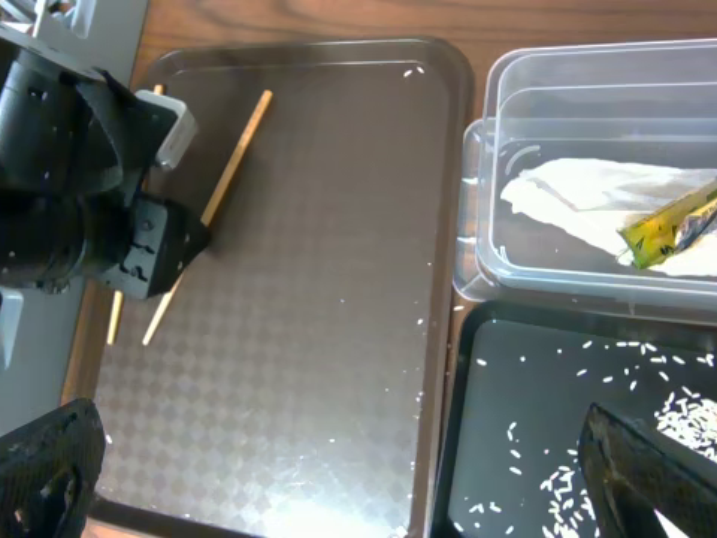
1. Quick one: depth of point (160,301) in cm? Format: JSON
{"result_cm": 40.3}
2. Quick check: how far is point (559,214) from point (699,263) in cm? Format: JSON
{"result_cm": 8.5}
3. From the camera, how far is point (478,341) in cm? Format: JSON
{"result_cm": 35.0}
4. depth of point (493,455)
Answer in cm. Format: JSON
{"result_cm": 33.3}
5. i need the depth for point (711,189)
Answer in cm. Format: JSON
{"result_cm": 30.4}
